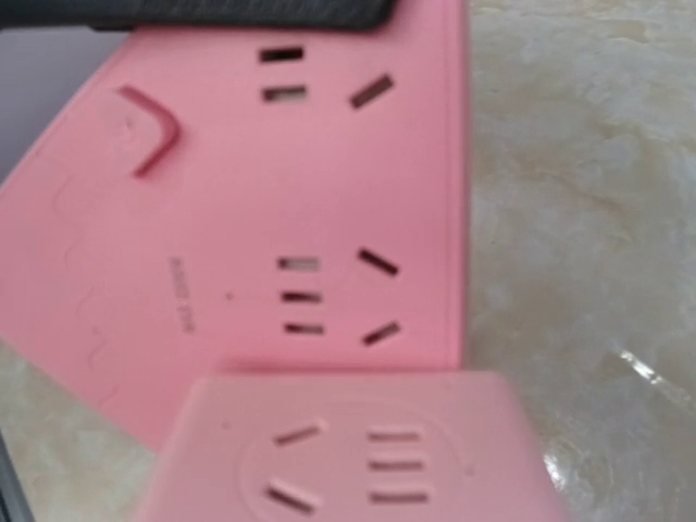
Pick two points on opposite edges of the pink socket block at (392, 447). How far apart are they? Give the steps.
True span ≈ 5.4 cm
Opposite edges: (166, 447), (536, 447)
Span in the image = 536 − 166 = 370 px
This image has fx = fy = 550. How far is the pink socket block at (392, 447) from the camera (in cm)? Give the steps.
Depth = focal length × true span / span in the image = 550 × 5.4 / 370 = 8.0 cm
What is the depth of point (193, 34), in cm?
8.4
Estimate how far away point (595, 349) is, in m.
0.250
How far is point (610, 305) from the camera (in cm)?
25.9
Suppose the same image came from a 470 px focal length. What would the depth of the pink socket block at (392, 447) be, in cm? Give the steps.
Depth = focal length × true span / span in the image = 470 × 5.4 / 370 = 6.9 cm
